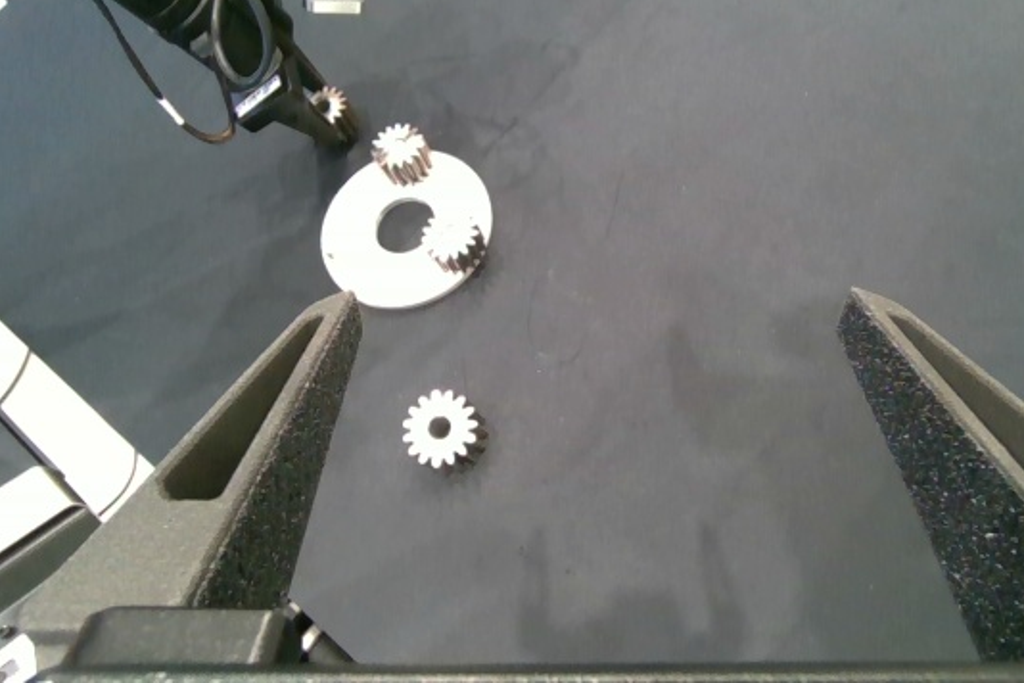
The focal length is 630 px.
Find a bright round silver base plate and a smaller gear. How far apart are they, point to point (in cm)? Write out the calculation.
Bright round silver base plate: at (395, 281), depth ≈ 47.1 cm
Smaller gear: at (447, 436), depth ≈ 40.1 cm
Difference across the image ≈ 11.8 cm
Depth difference = 47.1 − 40.1 = 7.0 cm
Straight-line distance = √(difference across the image² + depth difference²) = √(11.8² + 7.0²) = 13.7 cm
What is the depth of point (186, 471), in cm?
8.2
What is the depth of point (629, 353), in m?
0.434
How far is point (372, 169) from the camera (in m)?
0.509
